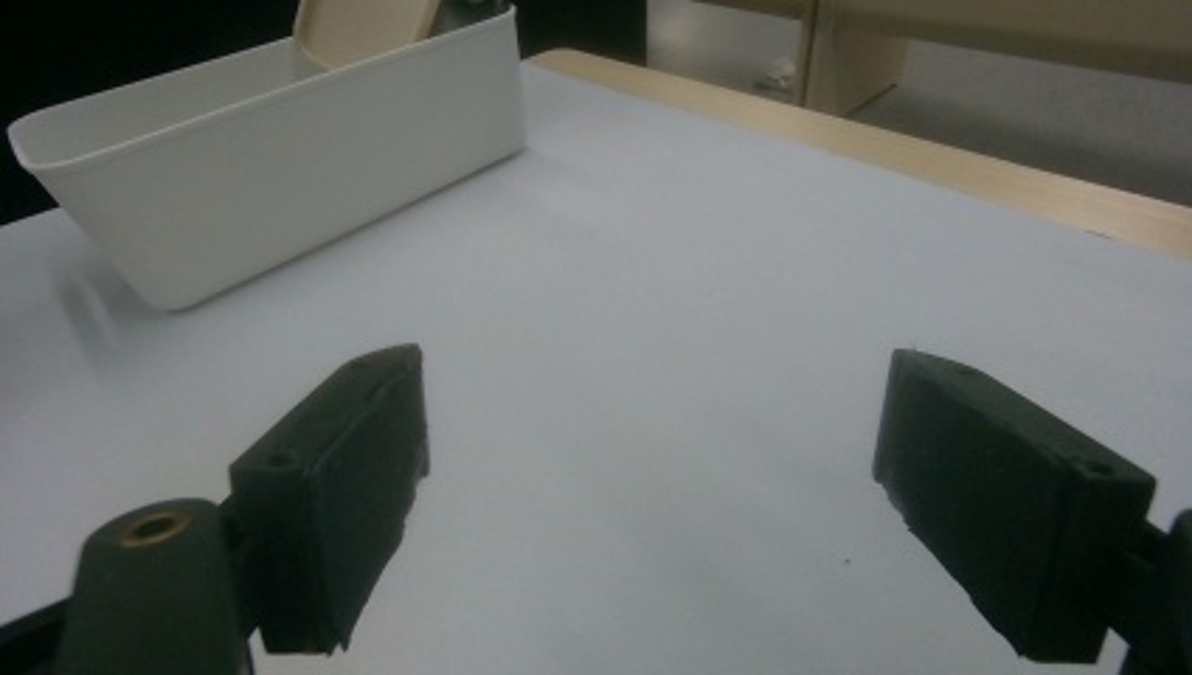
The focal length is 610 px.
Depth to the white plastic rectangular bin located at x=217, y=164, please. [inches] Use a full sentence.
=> The range from the camera to the white plastic rectangular bin located at x=217, y=164 is 12.3 inches.
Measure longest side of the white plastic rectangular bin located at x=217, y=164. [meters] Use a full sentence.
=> The true length of the white plastic rectangular bin located at x=217, y=164, not its pixel size, is 0.255 meters.
